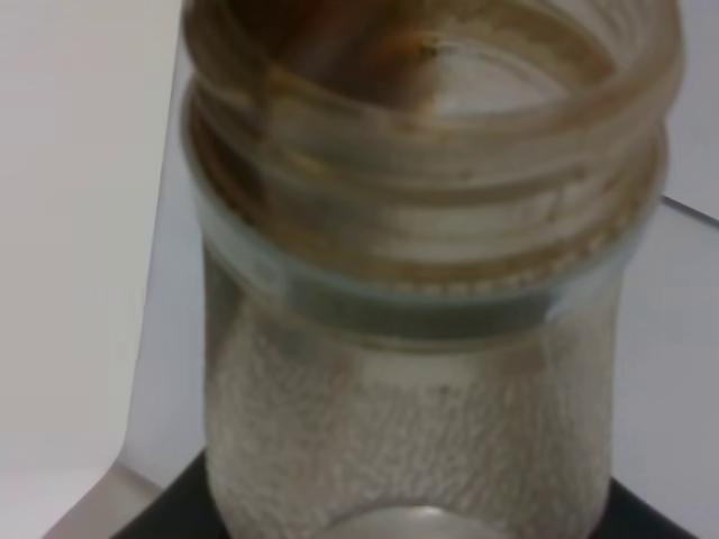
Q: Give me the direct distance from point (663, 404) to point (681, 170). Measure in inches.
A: 3.8 inches
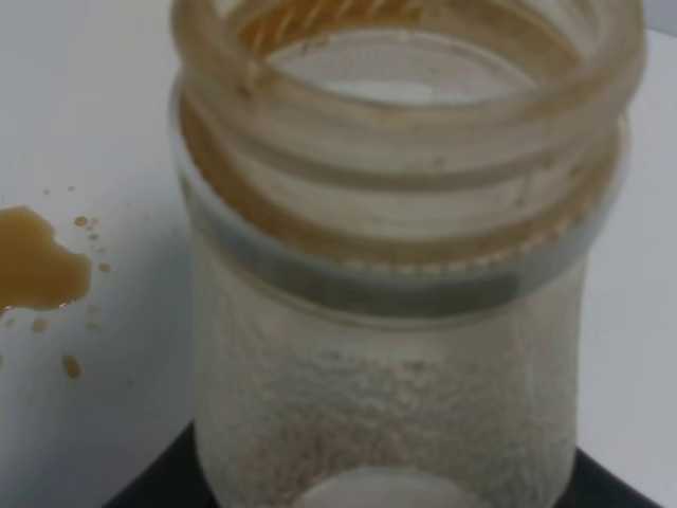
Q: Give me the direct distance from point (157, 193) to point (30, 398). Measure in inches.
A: 3.0 inches
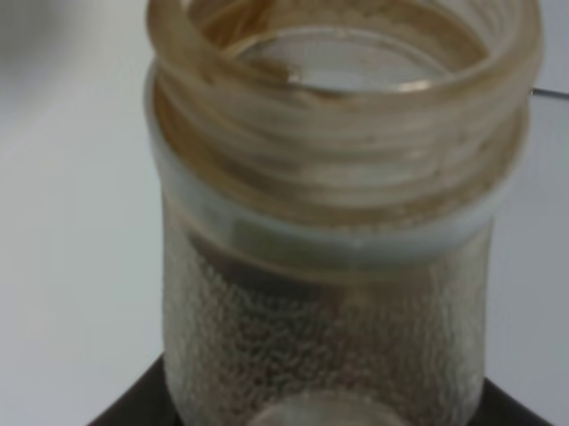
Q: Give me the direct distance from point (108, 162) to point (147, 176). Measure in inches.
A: 1.0 inches
